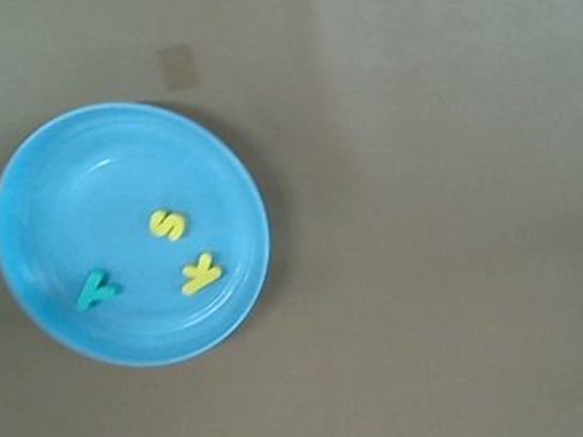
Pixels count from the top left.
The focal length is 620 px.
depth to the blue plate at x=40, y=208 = 45.6 centimetres
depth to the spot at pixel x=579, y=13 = 42.5 centimetres
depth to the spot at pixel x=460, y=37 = 43.1 centimetres
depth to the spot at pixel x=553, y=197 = 45.7 centimetres
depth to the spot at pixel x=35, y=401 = 50.9 centimetres
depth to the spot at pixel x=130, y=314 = 48.3 centimetres
